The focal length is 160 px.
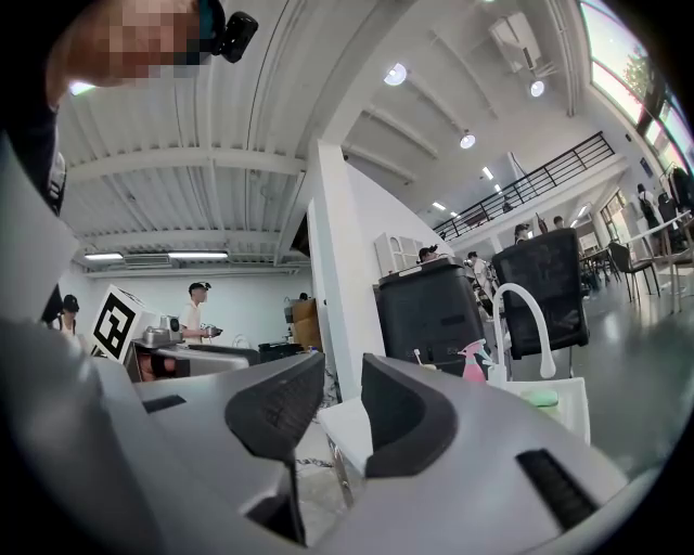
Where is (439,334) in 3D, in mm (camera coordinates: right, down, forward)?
(478, 316, 759)

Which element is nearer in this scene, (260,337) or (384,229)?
(384,229)

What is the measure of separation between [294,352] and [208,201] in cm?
244.2

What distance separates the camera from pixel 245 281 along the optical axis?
12.605ft

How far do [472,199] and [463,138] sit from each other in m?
2.265

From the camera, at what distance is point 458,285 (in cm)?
74.9

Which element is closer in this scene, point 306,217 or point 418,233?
point 306,217

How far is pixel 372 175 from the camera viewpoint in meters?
5.346

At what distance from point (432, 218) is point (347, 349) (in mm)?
6989

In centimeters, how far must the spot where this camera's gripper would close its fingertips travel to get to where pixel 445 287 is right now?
84.5

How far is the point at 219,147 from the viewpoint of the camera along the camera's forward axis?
1.172 m

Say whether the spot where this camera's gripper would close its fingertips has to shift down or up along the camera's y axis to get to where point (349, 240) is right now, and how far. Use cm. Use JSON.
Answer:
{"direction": "up", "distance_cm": 26.8}

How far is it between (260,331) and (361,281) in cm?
371.8

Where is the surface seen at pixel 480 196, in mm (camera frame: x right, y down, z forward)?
(4718, -2735, 4543)

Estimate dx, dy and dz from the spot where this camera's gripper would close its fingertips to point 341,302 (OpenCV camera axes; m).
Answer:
(-0.030, 0.105, 0.769)

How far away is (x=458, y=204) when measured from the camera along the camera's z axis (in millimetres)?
5284

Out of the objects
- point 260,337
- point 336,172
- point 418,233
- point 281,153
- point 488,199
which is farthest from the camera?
point 488,199

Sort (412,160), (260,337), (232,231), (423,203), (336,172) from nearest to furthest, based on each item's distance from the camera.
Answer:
(336,172) → (232,231) → (260,337) → (412,160) → (423,203)

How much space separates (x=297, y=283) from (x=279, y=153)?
132.18 inches

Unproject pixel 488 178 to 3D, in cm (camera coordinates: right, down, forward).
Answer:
(483.1, -328.4, 410.5)

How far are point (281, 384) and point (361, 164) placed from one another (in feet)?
20.464

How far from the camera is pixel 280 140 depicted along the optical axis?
4.492 feet

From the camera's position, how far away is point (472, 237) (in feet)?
14.501

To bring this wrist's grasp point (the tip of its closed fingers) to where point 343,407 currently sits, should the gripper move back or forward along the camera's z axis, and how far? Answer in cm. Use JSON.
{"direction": "forward", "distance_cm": 39.4}

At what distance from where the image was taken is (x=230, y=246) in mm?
3146

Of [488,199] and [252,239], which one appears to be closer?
[252,239]

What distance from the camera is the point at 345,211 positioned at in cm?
108.9
